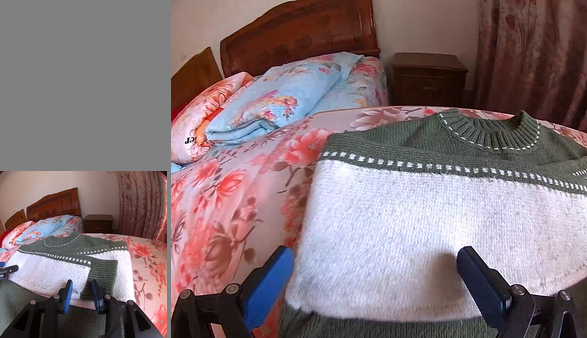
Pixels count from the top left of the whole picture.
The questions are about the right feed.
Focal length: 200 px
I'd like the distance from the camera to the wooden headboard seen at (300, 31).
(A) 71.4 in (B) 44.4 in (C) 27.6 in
(B)
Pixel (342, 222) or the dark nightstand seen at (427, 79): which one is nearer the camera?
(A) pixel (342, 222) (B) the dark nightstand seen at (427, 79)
(A)
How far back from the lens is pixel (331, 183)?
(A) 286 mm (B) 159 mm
(B)
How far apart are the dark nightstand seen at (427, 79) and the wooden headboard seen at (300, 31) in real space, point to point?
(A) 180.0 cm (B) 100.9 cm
(B)
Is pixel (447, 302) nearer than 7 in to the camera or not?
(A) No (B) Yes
(B)
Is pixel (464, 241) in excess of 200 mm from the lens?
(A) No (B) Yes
(A)
